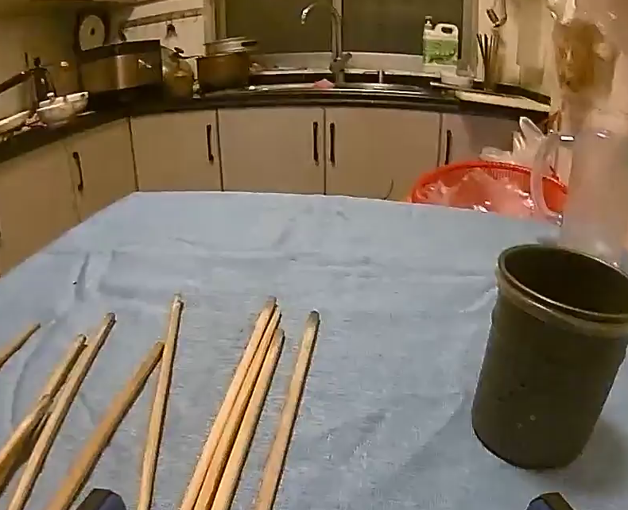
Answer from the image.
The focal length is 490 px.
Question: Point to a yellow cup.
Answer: Yellow cup not visible.

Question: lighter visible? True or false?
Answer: False.

